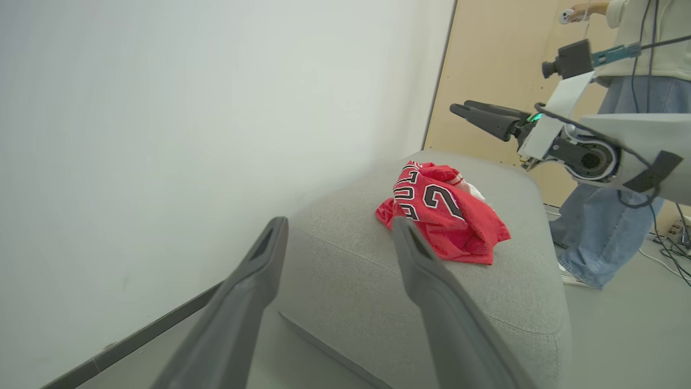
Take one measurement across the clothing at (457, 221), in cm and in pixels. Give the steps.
True size ≈ 19.5 cm
Edge pixels: (396, 182), (495, 246)
Apparent size = √((495 − 396)² + (246 − 182)²) = 118 px
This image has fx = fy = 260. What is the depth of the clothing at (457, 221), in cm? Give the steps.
Distance = focal length × true size / apparent size = 260 × 19.5 / 118 = 43.0 cm
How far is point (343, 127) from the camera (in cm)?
110.2
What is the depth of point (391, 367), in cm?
45.9
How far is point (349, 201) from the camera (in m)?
0.633
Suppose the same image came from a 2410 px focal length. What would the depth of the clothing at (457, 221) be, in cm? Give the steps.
Distance = focal length × true size / apparent size = 2410 × 19.5 / 118 = 398.3 cm
